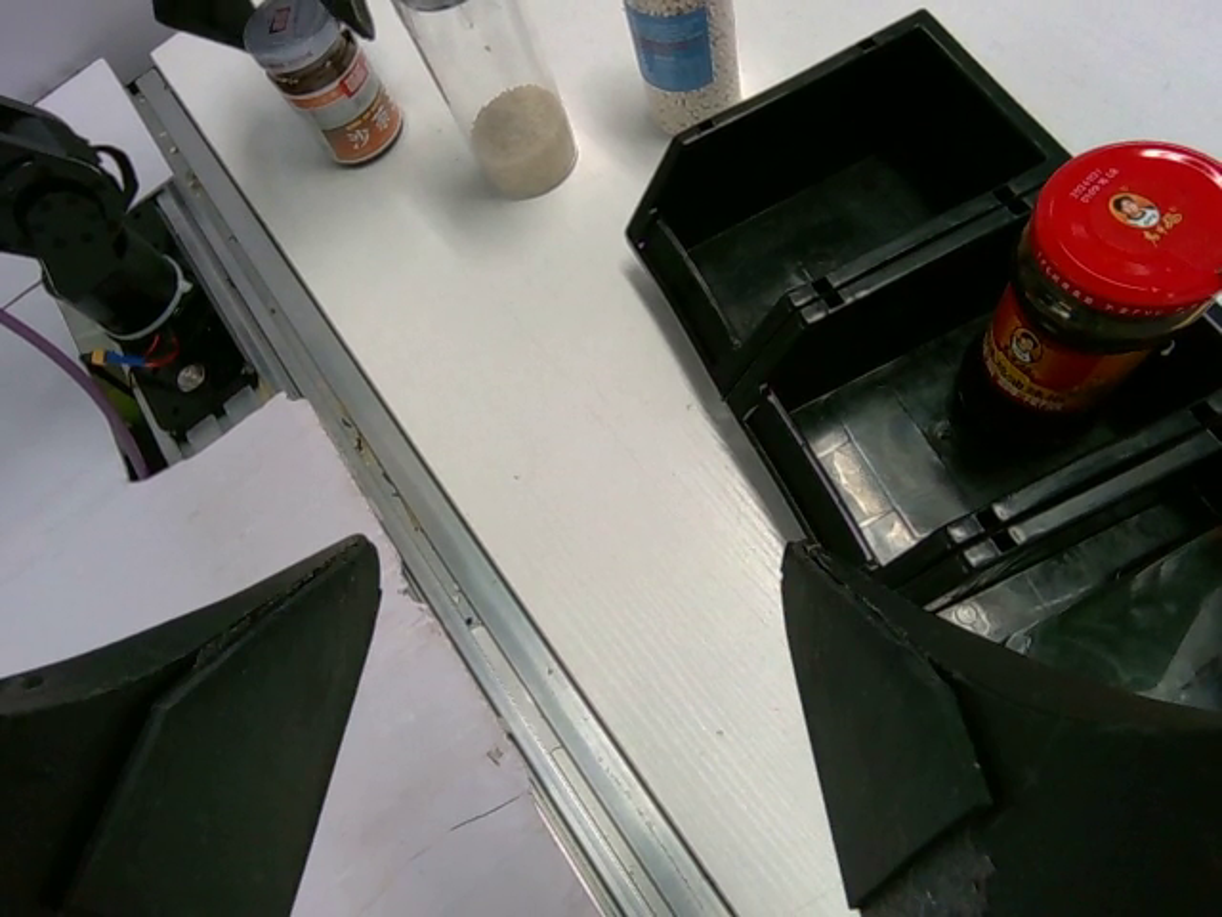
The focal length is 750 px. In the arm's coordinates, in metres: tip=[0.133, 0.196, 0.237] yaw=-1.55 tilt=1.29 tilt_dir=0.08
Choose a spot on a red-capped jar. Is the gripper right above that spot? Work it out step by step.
Red-capped jar: at (1117, 266)
Going straight down, the gripper lands at: (706, 686)
Offset right in the image ~ 0.153 m
Offset up in the image ~ 0.111 m
Image right, in the arm's axes = (cos(yaw), sin(yaw)) = (cos(-1.55), sin(-1.55)) = (0.021, -1.000)
Image up, in the arm's axes = (-sin(yaw), cos(yaw)) = (1.000, 0.021)
Move = offset right * image right + offset up * image up = 0.153 * (0.021, -1.000) + 0.111 * (1.000, 0.021) = (0.114, -0.151) m
Target = tip + move = (0.133, 0.196) + (0.114, -0.151) = (0.247, 0.045) m
Distance to move = sqrt(0.114**2 + (-0.151)**2) = 0.189 m
Lined up (within 0.02 m)? 0.189 >= 0.02, so no
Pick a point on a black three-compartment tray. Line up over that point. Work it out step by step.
Black three-compartment tray: at (825, 234)
Going straight down, the gripper lands at: (706, 686)
Offset right in the image ~ 0.080 m
Offset up in the image ~ 0.247 m
Image right, in the arm's axes = (cos(yaw), sin(yaw)) = (cos(-1.55), sin(-1.55)) = (0.021, -1.000)
Image up, in the arm's axes = (-sin(yaw), cos(yaw)) = (1.000, 0.021)
Move = offset right * image right + offset up * image up = 0.080 * (0.021, -1.000) + 0.247 * (1.000, 0.021) = (0.249, -0.075) m
Target = tip + move = (0.133, 0.196) + (0.249, -0.075) = (0.382, 0.121) m
Distance to move = sqrt(0.249**2 + (-0.075)**2) = 0.260 m
Lined up before moving (within 0.02 m)? 0.260 >= 0.02, so no
